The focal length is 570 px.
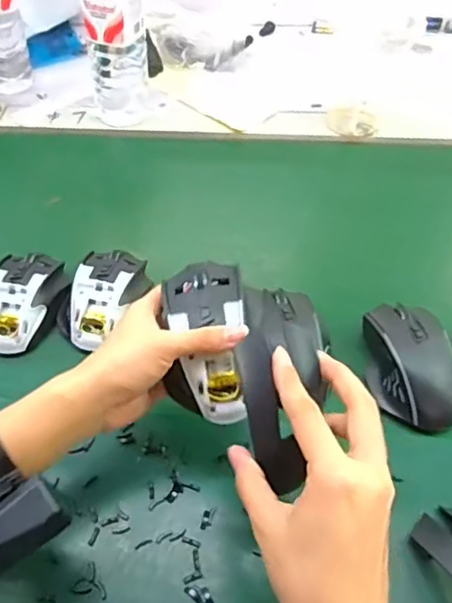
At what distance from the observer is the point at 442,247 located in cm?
82.9

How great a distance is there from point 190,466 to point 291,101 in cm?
57.7

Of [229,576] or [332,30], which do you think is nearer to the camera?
[229,576]

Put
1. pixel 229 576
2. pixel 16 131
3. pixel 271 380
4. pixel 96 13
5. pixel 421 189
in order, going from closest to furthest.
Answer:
pixel 271 380
pixel 229 576
pixel 96 13
pixel 16 131
pixel 421 189

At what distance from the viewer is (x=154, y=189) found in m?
0.880

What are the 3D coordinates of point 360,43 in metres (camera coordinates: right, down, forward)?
(0.188, -0.374, 0.893)

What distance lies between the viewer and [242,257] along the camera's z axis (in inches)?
36.85

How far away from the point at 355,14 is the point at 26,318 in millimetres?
696

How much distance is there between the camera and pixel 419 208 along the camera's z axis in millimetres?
834

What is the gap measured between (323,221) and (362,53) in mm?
242

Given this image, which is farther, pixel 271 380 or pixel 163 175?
pixel 163 175

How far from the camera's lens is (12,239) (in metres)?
0.799

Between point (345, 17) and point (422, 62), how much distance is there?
0.134 metres

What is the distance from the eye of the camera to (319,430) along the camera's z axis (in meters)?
0.311

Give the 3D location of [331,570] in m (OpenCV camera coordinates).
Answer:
(0.051, 0.134, 0.284)

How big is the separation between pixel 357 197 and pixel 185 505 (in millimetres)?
587

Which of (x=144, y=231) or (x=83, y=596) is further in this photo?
(x=144, y=231)

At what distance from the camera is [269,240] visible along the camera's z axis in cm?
92.4

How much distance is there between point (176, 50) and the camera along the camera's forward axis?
810 millimetres

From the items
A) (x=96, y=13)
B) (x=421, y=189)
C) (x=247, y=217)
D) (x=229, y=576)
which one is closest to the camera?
(x=229, y=576)

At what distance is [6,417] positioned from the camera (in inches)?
13.47

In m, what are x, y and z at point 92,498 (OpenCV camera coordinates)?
(-0.101, 0.149, 0.410)

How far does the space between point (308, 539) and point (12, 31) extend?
71.8cm
